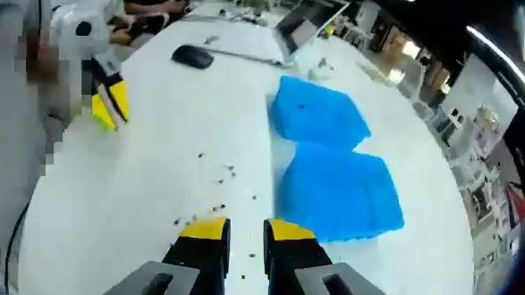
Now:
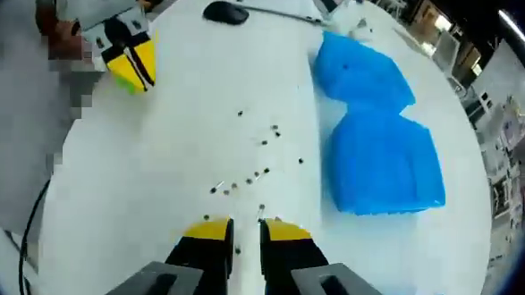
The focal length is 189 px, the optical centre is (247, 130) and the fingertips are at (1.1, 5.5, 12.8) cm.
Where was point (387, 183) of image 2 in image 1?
[342, 212]
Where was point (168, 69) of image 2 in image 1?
[137, 112]
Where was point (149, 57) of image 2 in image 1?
[122, 97]
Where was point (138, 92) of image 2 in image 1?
[110, 131]
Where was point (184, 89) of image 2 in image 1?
[151, 132]
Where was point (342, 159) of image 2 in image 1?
[293, 195]
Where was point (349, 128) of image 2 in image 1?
[301, 167]
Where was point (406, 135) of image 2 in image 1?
[361, 168]
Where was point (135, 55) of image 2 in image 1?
[109, 93]
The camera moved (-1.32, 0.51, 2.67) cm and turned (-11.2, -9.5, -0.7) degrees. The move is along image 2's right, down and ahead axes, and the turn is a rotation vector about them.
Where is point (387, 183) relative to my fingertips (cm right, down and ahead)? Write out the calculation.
Match in image 1: (342, 212)
Lens distortion: too large to triangulate
Depth by eye ≈ 18.7 cm
Right of the camera ≈ 18.2 cm
Down from the camera ≈ 6.9 cm
Offset = (right, down, depth) - fingertips = (18.2, 6.9, 18.7) - (1.1, 5.5, 12.8) = (17.1, 1.4, 5.9) cm
Would the fingertips close on that exact spot? no
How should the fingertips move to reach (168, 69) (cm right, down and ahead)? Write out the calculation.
Match in image 1: (137, 112)
Lens distortion: too large to triangulate
Depth by eye ≈ 25.1 cm
Right of the camera ≈ -11.6 cm
Down from the camera ≈ -9.0 cm
Offset = (right, down, depth) - fingertips = (-11.6, -9.0, 25.1) - (1.1, 5.5, 12.8) = (-12.7, -14.5, 12.3) cm
Would the fingertips close on that exact spot? no
